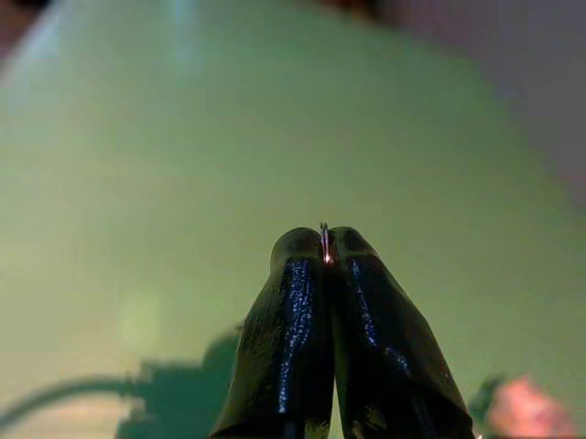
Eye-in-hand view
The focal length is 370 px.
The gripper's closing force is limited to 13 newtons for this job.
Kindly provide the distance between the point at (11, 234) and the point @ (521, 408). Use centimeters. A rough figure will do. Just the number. 23
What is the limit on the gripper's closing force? The closing force is limited to 13 newtons.
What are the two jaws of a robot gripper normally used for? They close together to grasp and hold objects.
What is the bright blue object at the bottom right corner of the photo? It's pink, not bright blue
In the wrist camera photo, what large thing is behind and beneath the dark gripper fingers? A pale greenish surface
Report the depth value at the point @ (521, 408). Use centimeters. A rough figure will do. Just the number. 16
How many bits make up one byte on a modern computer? Eight bits
